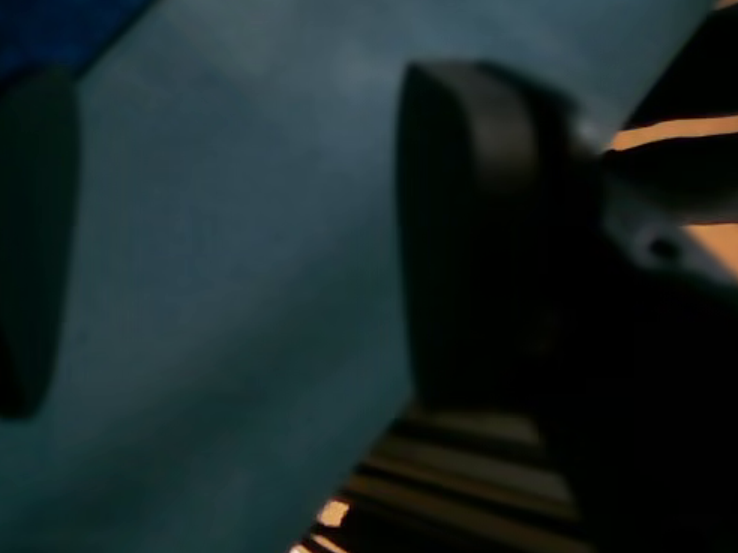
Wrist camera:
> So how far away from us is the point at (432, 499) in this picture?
0.347 m or so.
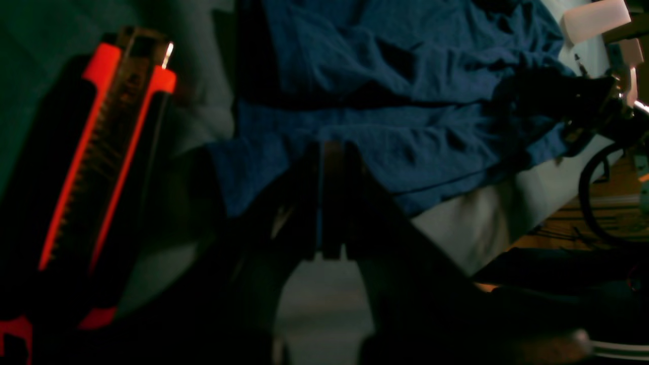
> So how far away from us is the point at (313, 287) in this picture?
0.177 m or so.
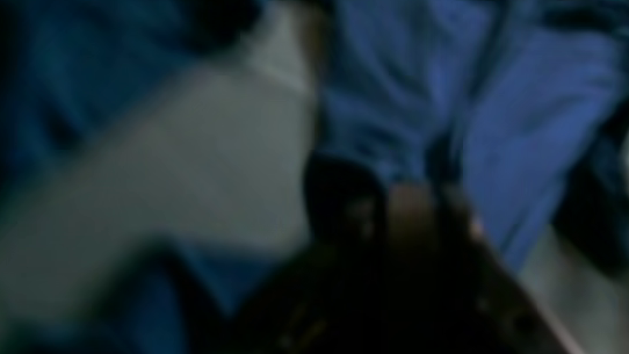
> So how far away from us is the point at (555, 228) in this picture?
0.401 m or so.
